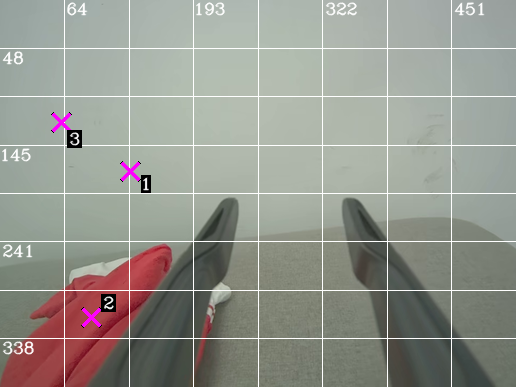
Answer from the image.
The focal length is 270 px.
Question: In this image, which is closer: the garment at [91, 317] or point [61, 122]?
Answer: the garment at [91, 317]

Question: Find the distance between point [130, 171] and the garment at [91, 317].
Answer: roughly 0.45 m

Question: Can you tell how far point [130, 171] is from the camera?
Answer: roughly 0.66 m

